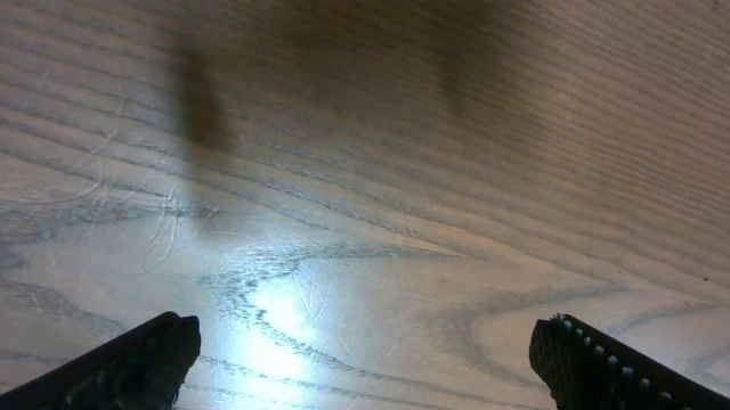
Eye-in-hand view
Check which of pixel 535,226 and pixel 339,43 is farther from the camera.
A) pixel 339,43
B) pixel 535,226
B)
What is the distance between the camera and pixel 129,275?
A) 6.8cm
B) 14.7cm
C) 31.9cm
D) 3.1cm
B)
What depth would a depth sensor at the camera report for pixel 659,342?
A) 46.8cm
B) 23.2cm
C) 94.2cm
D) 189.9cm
B)
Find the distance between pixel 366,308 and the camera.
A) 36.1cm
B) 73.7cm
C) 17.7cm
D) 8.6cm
C)
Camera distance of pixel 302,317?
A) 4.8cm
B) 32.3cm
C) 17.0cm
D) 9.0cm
C)
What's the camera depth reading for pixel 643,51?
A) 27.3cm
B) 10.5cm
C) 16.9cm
C)
